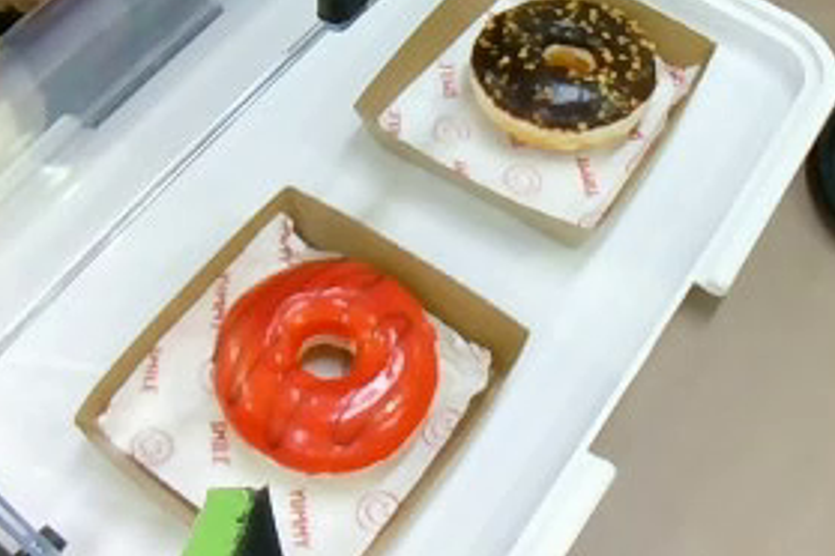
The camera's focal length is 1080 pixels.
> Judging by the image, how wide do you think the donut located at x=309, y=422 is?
About 0.089 metres
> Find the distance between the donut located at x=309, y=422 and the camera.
About 0.405 metres
